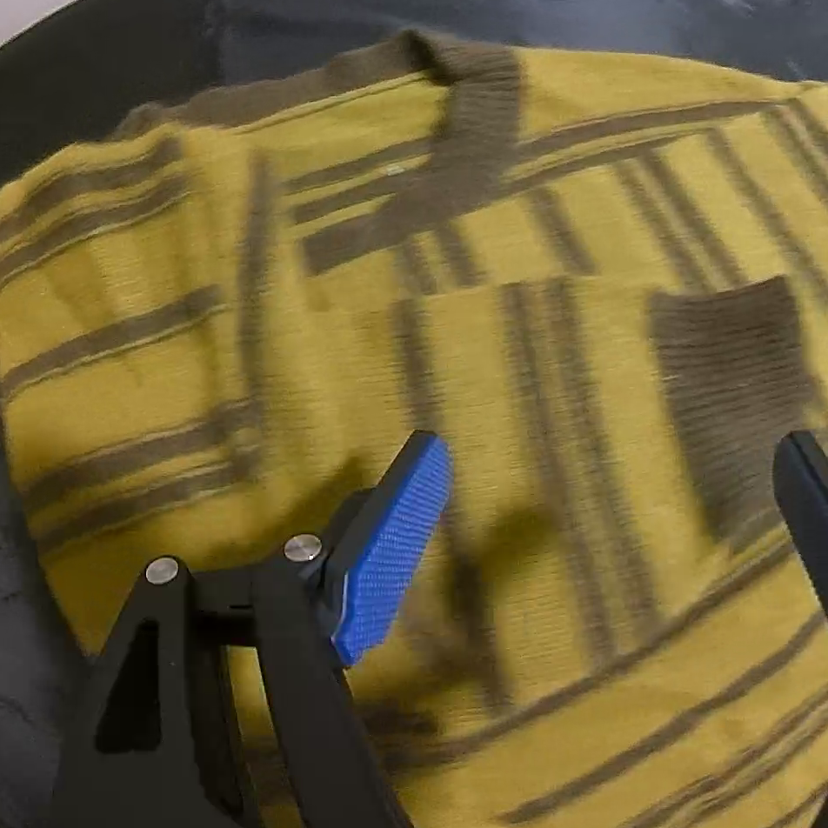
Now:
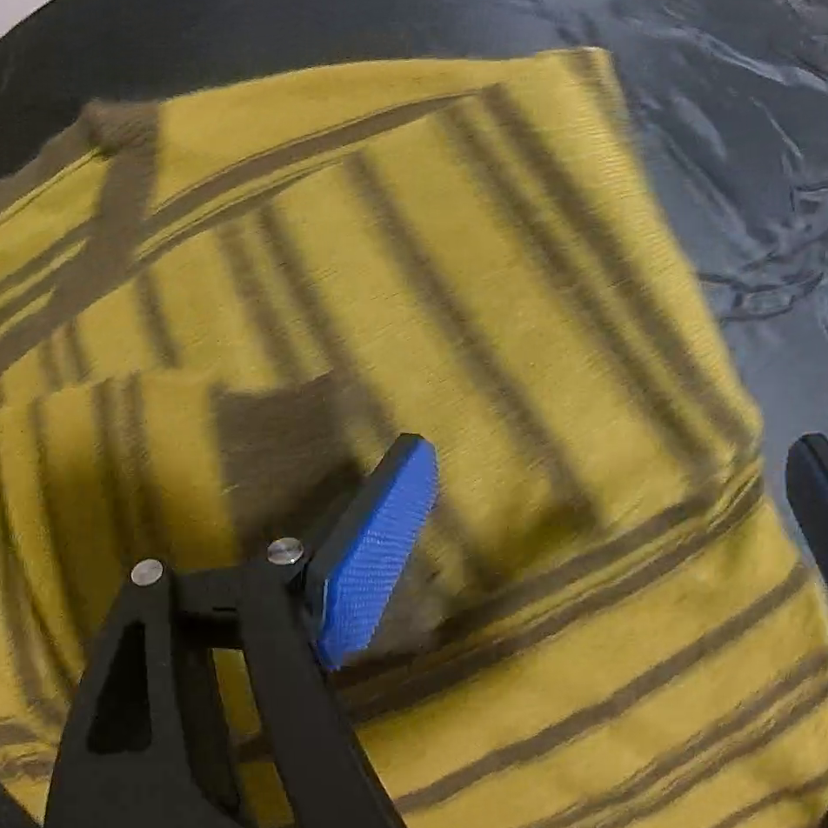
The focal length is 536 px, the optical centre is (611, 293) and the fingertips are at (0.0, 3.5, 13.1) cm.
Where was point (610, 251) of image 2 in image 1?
out of view
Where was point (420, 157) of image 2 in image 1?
[759, 142]
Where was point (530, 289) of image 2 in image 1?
out of view
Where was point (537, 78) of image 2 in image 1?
[818, 100]
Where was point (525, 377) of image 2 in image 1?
out of view
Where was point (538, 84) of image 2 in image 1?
[822, 105]
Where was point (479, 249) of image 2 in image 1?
[808, 212]
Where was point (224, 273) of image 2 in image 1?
[629, 203]
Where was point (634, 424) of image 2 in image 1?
out of view
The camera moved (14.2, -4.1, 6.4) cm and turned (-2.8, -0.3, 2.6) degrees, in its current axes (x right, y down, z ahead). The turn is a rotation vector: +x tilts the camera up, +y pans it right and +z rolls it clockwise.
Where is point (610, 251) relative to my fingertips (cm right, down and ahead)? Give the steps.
In image 1: out of view, so can't triangulate
Estimated depth ≈ 18.9 cm
Right of the camera = (x − centre x) × depth / focal length = (610 − 611) × 18.9 / 536 = 0.0 cm
Down from the camera = (y − centre y) × depth / focal length = (251 − 293) × 18.9 / 536 = -1.5 cm
Offset = (right, down, depth) − fingertips = (0.0, -1.5, 18.9) − (0.0, 3.5, 13.1) = (0.0, -5.0, 5.8) cm
Between the fingers? no
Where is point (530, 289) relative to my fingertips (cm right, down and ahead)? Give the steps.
In image 1: out of view, so can't triangulate
Estimated depth ≈ 17.9 cm
Right of the camera = (x − centre x) × depth / focal length = (530 − 611) × 17.9 / 536 = -2.7 cm
Down from the camera = (y − centre y) × depth / focal length = (289 − 293) × 17.9 / 536 = -0.1 cm
Offset = (right, down, depth) − fingertips = (-2.7, -0.1, 17.9) − (0.0, 3.5, 13.1) = (-2.7, -3.6, 4.8) cm
Between the fingers? no
